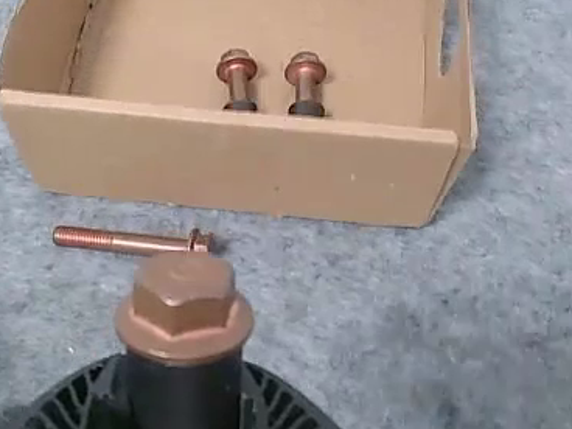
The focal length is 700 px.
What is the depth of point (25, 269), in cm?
32.3
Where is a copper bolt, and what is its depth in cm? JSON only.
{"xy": [109, 241], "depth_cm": 31.9}
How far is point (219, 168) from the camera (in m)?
0.300
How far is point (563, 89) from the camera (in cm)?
36.0
